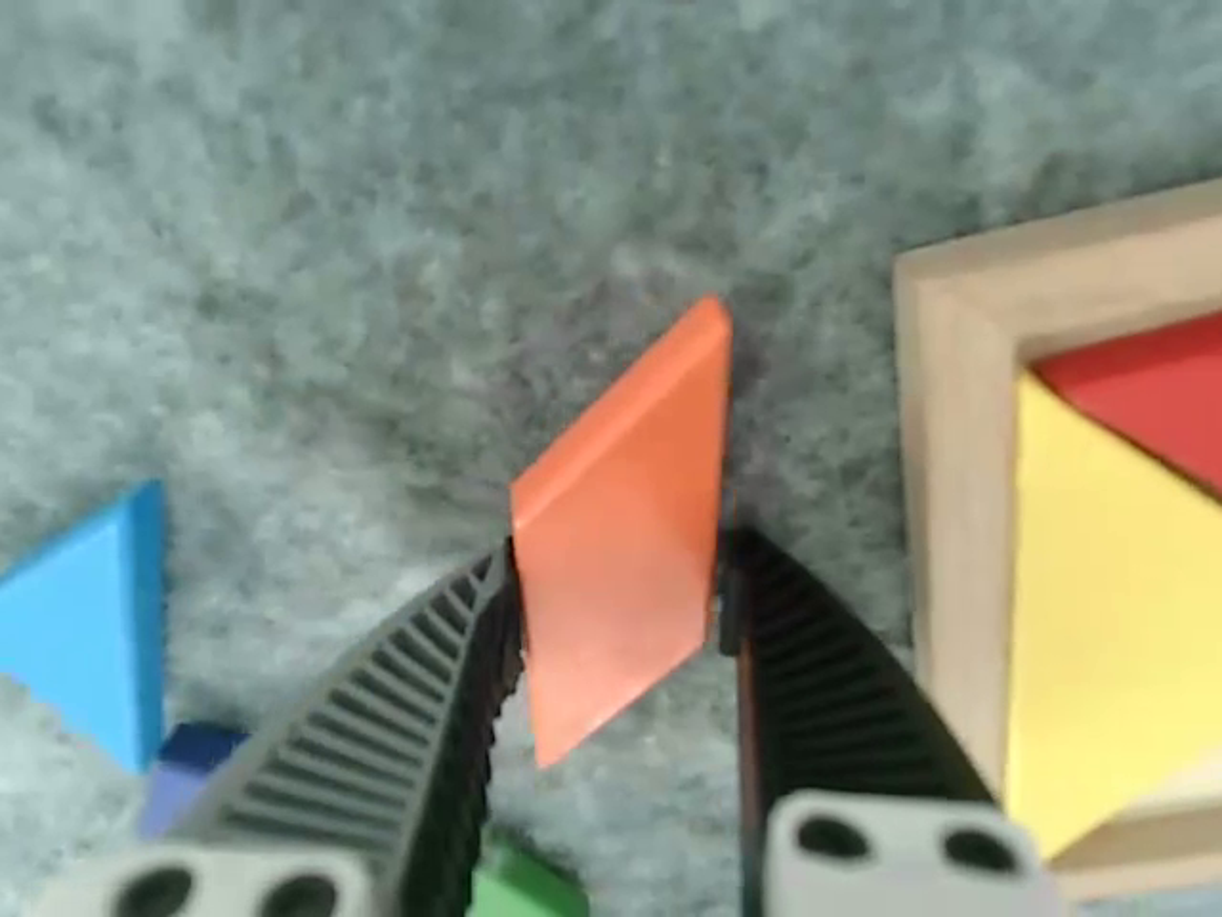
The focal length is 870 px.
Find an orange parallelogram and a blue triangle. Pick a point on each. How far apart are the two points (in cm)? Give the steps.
Orange parallelogram: at (623, 535), depth ~ 10.3 cm
Blue triangle: at (84, 621), depth ~ 11.2 cm
Difference in the image plane ~ 7.0 cm
Depth difference = 11.2 - 10.3 = 0.9 cm
Distance = sqrt(difference in the image plane**2 + depth difference**2) = sqrt(7.0**2 + 0.9**2) = 7.1 cm
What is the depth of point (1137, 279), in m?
0.082
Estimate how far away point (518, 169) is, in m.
0.086
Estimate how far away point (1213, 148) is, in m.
0.083
